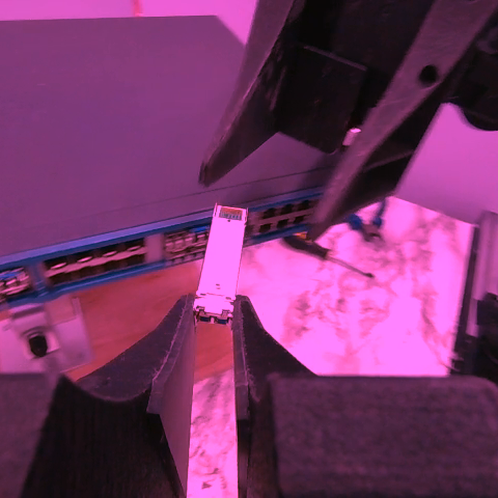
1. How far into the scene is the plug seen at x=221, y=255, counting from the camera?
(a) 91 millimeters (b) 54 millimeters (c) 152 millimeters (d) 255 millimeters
c
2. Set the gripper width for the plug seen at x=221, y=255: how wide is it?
13 millimeters.
